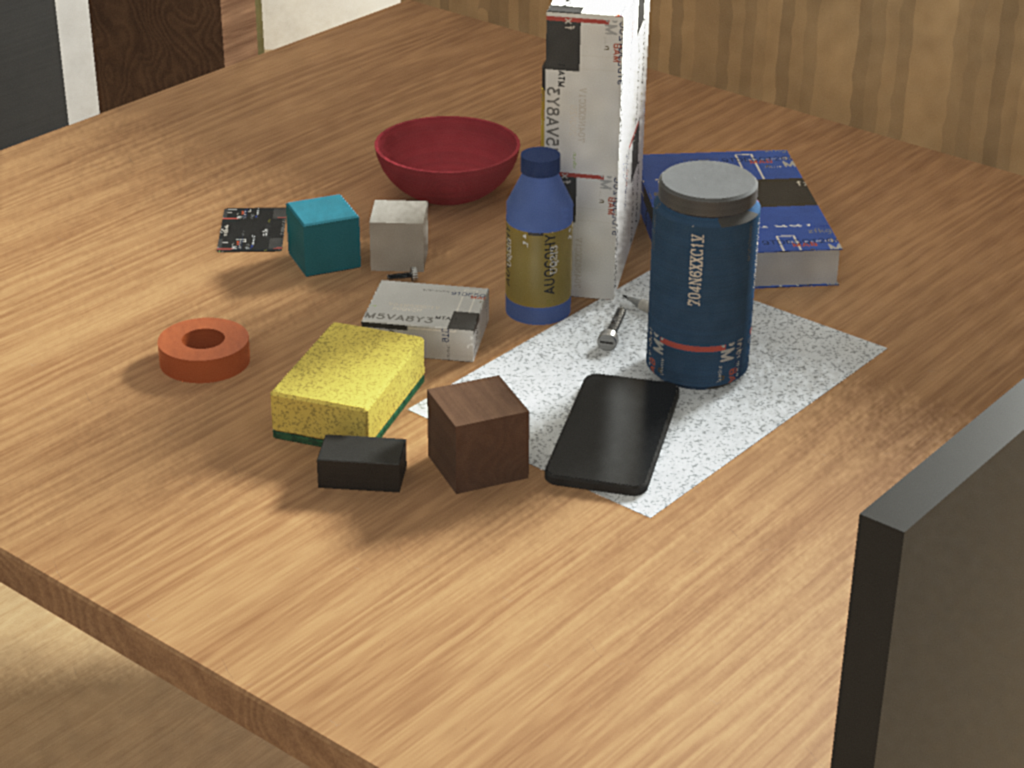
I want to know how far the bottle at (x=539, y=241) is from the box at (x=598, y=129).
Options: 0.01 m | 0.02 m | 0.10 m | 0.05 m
0.10 m
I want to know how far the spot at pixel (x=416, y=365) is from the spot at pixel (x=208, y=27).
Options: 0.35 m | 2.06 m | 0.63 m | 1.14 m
2.06 m
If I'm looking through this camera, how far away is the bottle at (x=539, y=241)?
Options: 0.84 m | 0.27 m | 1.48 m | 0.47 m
1.48 m
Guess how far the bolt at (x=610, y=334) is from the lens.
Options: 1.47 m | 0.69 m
1.47 m
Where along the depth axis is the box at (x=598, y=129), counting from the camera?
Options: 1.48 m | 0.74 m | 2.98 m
1.48 m
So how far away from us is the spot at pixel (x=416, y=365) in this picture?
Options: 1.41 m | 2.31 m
1.41 m
